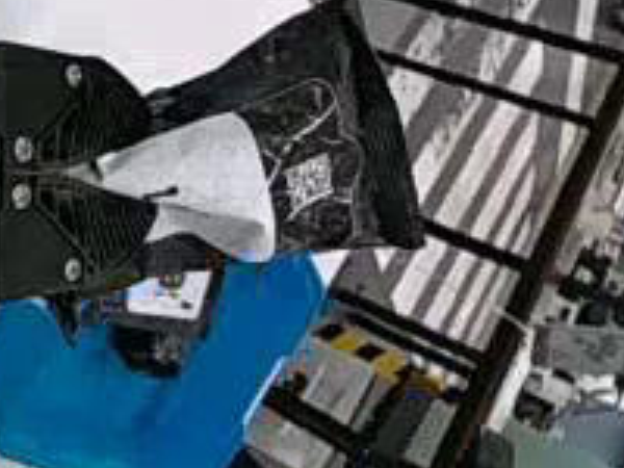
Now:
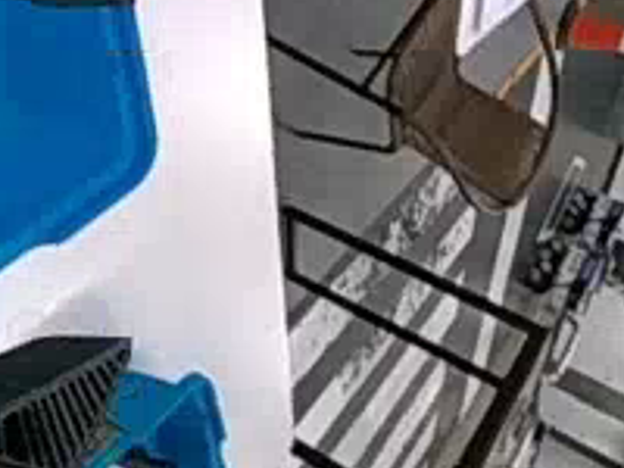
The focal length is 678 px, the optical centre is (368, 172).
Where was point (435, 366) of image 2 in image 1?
[526, 123]
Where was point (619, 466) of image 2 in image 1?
out of view
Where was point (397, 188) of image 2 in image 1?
out of view
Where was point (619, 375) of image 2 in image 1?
out of view
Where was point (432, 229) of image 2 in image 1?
out of view
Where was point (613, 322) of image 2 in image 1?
out of view
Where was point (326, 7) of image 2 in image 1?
out of view
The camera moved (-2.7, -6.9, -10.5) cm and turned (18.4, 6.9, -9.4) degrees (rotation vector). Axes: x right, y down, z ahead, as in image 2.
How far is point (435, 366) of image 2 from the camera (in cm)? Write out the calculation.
Same point in image 1: (526, 123)
Lens distortion: small
Corrected for the turn = (526, 123) rotated by (-18.4, -6.9, 9.4) degrees = (433, 363)
Parallax in y = 363 - 366 = -3 px, too small to triangulate
Depth ≈ 527.1 cm
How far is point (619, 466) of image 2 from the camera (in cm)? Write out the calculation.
Same point in image 1: out of view, so can't triangulate
Depth ≈ 925.4 cm
